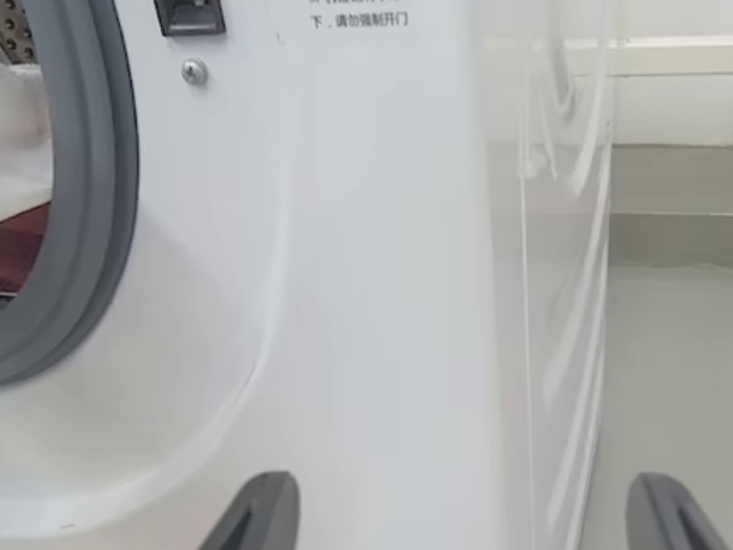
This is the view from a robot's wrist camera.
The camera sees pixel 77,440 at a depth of 399 millimeters.
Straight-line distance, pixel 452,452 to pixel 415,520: 42 millimeters.
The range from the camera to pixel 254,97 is 279 millimeters.
